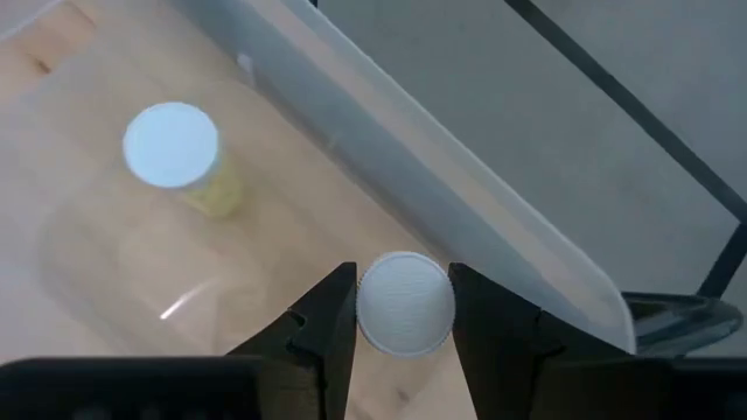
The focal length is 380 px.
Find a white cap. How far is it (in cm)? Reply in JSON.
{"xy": [405, 307], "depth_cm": 9.7}
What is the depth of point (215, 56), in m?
0.190
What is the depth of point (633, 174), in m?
1.223
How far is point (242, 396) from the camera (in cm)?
3.5
